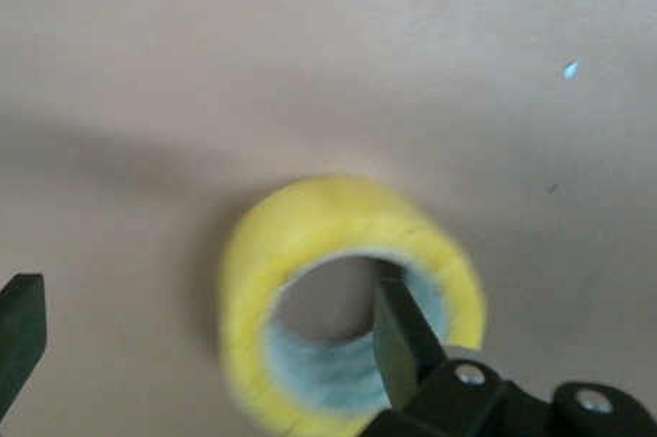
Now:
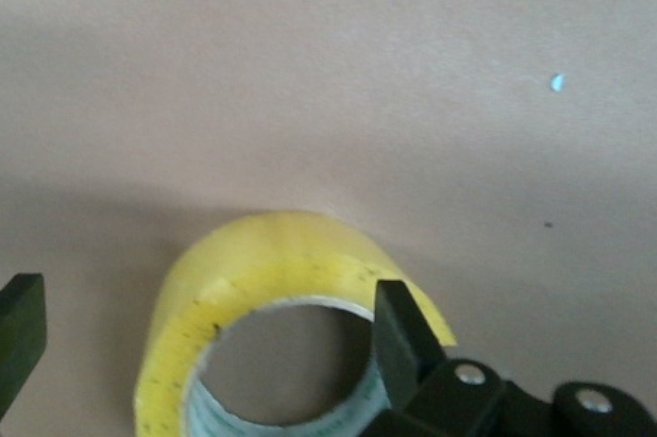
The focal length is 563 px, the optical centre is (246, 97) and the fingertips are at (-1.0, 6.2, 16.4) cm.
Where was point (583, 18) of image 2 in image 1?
[595, 15]
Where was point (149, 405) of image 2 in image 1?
[233, 331]
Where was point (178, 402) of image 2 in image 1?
[256, 330]
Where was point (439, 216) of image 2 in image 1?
[463, 180]
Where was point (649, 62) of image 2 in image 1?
[650, 54]
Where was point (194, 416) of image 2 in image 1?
[269, 338]
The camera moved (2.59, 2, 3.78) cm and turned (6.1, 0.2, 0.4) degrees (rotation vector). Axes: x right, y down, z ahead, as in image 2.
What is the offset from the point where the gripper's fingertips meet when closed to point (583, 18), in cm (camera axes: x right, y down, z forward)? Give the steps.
Match in image 1: (595, 15)
Lens distortion: small
Without the rotation = (595, 15) rotated by (-6.1, -0.2, -0.4) degrees = (588, 73)
Parallax in y = 73 - 18 = 55 px
Pixels from centre = 73 - 97 = -24 px
Depth = (focal length * move down - pixels from centre * move ahead) / parallax = (563 * 2 - (-24) * 3.78) / 55 = (1126 - (-90.72)) / 55 = 1216.72 / 55 = 22.1 cm
Right of the camera ≈ 13.4 cm
Down from the camera ≈ -3.2 cm
From the fingertips = (right, down, depth) - fingertips = (13.4, -3.2, 22.1) - (-1.0, 6.2, 16.4) = (14.4, -9.4, 5.7) cm
Would closing now pinch that exact spot? no
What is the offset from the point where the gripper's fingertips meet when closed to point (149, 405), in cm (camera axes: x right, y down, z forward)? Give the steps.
Match in image 1: (233, 331)
Lens distortion: small
Without the rotation = (233, 331) rotated by (-6.1, -0.2, -0.4) degrees = (232, 405)
Parallax in x = 232 - 149 = 83 px
Pixels from centre = 232 - 246 = -14 px
Depth = (focal length * move right - pixels from centre * move ahead) / parallax = (563 * 2.59 - (-14) * 3.78) / 83 = (1458.17 - (-52.92)) / 83 = 1511.09 / 83 = 18.2 cm
Right of the camera ≈ -3.2 cm
Down from the camera ≈ 10.1 cm
From the fingertips = (right, down, depth) - fingertips = (-3.2, 10.1, 18.2) - (-1.0, 6.2, 16.4) = (-2.2, 3.9, 1.8) cm
Would closing now pinch that exact spot? no
